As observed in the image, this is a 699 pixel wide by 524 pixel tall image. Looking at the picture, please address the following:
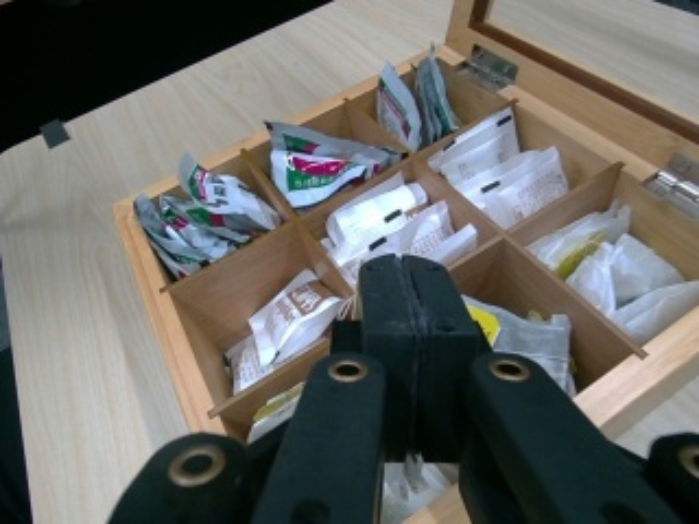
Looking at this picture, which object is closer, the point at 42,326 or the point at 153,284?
the point at 153,284

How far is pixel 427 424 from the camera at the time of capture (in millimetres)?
79

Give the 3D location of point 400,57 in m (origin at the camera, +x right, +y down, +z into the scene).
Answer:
(0.049, -0.192, 0.444)

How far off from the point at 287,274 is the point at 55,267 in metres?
0.211

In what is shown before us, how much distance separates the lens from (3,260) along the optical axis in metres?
0.367

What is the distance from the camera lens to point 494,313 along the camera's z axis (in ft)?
0.635

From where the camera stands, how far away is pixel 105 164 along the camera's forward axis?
42.1 centimetres

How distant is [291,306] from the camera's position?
0.745 ft

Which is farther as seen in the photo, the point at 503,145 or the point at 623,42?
the point at 623,42

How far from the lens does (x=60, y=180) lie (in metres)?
0.420

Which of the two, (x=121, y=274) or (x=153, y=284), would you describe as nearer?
(x=153, y=284)

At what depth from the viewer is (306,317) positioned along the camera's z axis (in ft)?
0.693

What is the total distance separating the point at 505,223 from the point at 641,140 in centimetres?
7.1

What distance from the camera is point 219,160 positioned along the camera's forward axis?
0.891ft

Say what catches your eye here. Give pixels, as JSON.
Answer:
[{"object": "yellow-printed packet", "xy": [486, 322]}]

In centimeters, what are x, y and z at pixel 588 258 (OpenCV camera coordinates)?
(10.4, -0.1, 20.3)

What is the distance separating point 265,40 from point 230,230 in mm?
362

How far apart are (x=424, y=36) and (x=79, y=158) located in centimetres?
34.6
